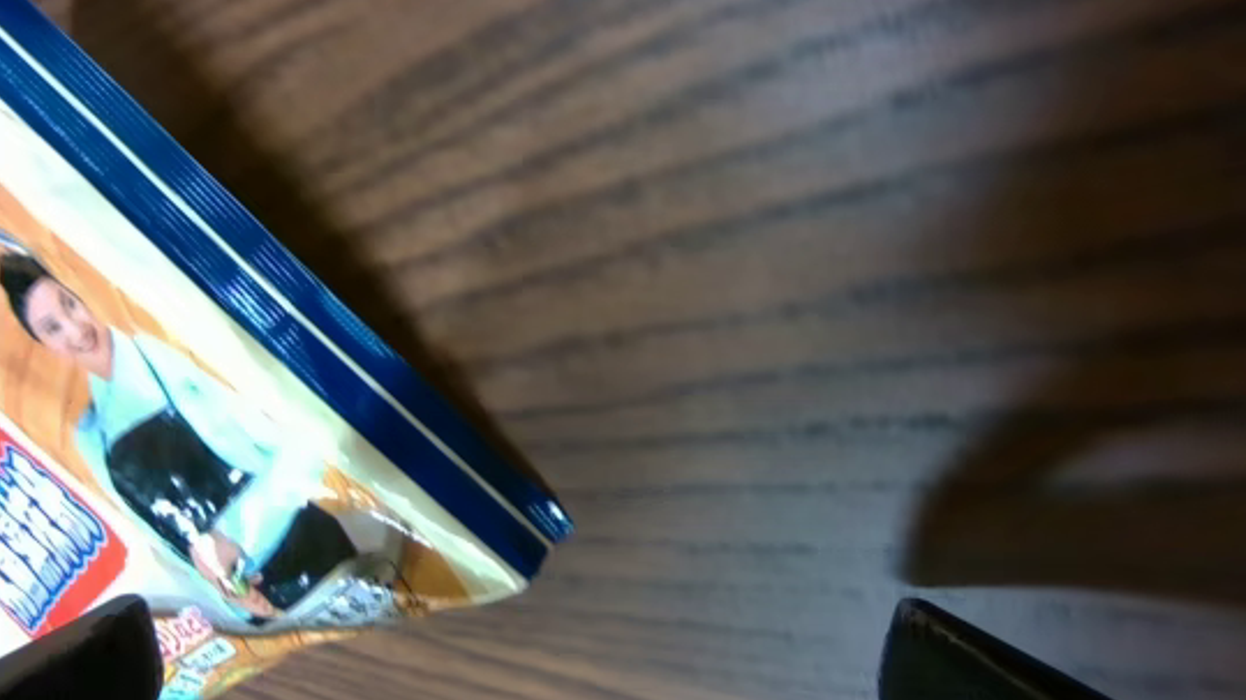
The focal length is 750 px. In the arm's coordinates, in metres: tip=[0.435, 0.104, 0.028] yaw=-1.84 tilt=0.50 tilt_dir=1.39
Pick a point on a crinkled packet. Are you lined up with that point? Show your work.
Crinkled packet: at (165, 437)
Where the gripper would land: (617, 494)
Offset right in the image ≈ -0.073 m
Offset up in the image ≈ 0.003 m
Image right, in the arm's axes = (cos(yaw), sin(yaw)) = (cos(-1.84), sin(-1.84)) = (-0.266, -0.964)
Image up, in the arm's axes = (-sin(yaw), cos(yaw)) = (0.964, -0.266)
Move = offset right · image right + offset up · image up = -0.073 · (-0.266, -0.964) + 0.003 · (0.964, -0.266) = (0.022, 0.070) m
Goal = tip + move = (0.435, 0.104) + (0.022, 0.070) = (0.457, 0.174) m
Distance to move = √(0.022² + 0.070²) = 0.073 m
Lined up (within 0.02 m)? 0.073 ≥ 0.02, so no
